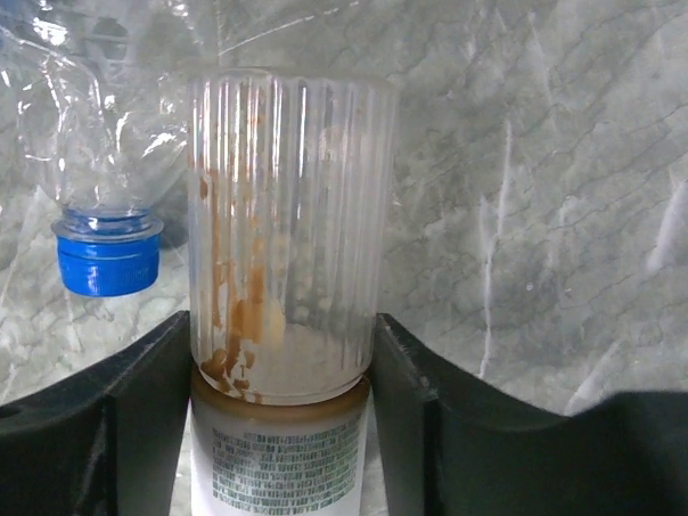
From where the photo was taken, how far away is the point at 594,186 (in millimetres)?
143

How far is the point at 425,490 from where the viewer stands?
0.274 ft

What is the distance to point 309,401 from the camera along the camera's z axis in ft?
0.389

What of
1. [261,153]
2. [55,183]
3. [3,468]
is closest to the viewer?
[3,468]

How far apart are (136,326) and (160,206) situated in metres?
0.048

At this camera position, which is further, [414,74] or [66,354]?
[66,354]

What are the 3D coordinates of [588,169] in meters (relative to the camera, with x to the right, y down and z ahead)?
(0.068, -0.025, 0.143)

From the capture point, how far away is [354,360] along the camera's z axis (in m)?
0.125

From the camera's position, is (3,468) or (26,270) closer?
(3,468)

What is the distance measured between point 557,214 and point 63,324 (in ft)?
0.597

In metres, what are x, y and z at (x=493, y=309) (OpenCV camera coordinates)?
(0.046, 0.016, 0.156)

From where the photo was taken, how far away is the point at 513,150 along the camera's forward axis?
0.145m

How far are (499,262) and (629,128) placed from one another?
4.9 centimetres

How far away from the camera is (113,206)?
144mm

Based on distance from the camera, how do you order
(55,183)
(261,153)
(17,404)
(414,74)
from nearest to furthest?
1. (17,404)
2. (261,153)
3. (414,74)
4. (55,183)

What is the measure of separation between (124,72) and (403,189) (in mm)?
101

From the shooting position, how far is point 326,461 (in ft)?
0.407

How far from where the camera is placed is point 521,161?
14.5cm

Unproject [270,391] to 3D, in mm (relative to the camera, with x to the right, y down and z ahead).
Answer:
(-18, 32, 116)

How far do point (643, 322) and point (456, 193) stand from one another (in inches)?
2.57

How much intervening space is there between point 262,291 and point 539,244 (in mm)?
85

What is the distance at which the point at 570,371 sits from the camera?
0.510 ft

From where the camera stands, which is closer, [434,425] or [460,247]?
[434,425]
